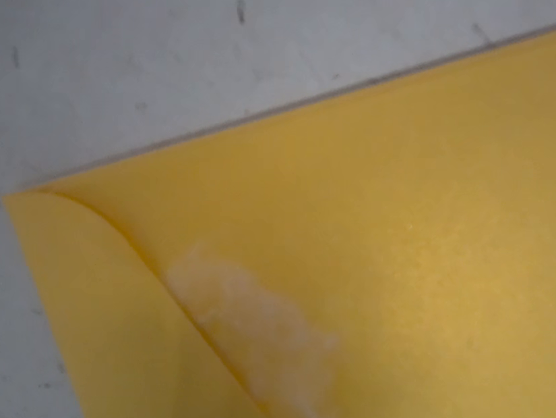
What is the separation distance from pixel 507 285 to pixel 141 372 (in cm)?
6.9

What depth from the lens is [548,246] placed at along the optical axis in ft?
0.28

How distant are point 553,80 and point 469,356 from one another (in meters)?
0.04

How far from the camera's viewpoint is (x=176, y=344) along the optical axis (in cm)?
8.4

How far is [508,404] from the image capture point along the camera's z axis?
89mm

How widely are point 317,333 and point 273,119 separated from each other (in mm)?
37

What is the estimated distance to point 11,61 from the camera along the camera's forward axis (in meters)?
0.07

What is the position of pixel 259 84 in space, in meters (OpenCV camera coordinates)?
(-0.004, -0.019, 0.078)

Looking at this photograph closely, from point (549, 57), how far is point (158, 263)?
7.1 cm

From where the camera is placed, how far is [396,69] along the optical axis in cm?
7.9

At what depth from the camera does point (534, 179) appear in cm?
8.3

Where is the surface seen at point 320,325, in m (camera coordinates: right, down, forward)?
(0.007, 0.020, 0.085)

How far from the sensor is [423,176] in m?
0.08

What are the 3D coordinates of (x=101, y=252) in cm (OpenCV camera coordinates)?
(-3.3, 0.8, 8.0)

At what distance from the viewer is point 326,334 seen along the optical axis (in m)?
0.09

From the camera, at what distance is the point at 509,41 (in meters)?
0.08

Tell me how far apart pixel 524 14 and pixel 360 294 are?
0.05 meters

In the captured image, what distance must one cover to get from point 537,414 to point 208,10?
0.09 meters
